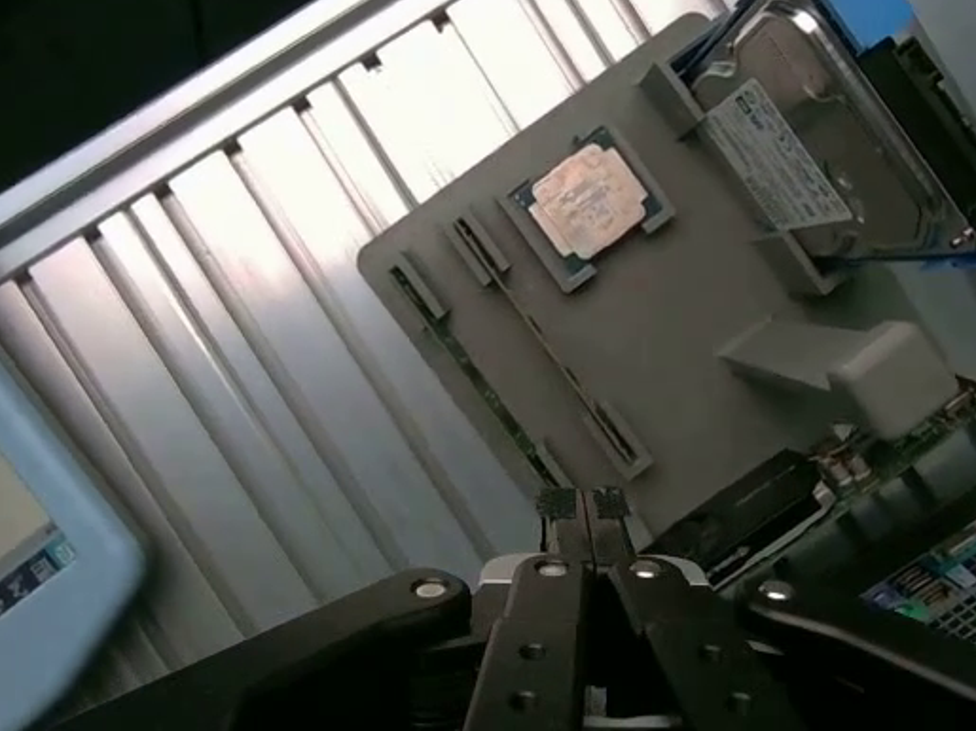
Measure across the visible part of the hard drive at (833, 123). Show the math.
Real size: about 10.0 cm
Edges: (750, 4), (927, 257)
Size in the image = sqrt((927 - 750)^2 + (257 - 4)^2) = 309 px
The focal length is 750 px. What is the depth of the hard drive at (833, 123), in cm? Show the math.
Distance = focal length * real size / size in the image = 750 * 10.0 / 309 = 24.3 cm
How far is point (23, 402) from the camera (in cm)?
33.7
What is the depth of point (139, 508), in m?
0.365
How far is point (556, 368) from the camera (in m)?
0.356
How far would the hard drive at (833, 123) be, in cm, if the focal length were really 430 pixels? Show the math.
Distance = focal length * real size / size in the image = 430 * 10.0 / 309 = 13.9 cm
